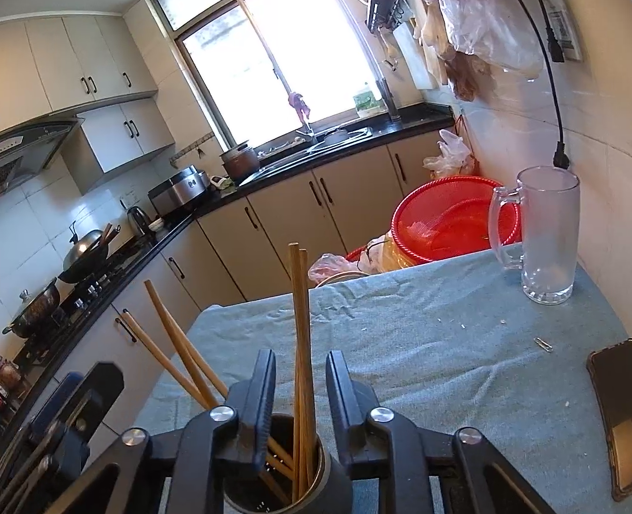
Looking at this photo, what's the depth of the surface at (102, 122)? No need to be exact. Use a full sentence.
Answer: Along the camera's viewing axis, the surface at (102, 122) is 1.2 m out.
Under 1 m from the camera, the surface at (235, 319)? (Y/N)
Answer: Y
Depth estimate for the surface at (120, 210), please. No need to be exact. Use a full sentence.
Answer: The estimated depth of the surface at (120, 210) from the camera is 1.6 m.
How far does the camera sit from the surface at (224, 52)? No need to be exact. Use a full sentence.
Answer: In camera coordinates, the surface at (224, 52) has a depth of 1.6 m.
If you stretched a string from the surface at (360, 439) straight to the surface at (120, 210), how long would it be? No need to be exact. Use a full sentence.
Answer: The surface at (360, 439) and the surface at (120, 210) sit about 2.1 m from each other.
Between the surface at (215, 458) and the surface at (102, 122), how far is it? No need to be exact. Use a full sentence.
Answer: The distance from the surface at (102, 122) to the surface at (215, 458) is 1.9 m.
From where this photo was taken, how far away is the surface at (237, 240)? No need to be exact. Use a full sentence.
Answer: Seen from the camera, the surface at (237, 240) lies at a depth of 1.6 m.
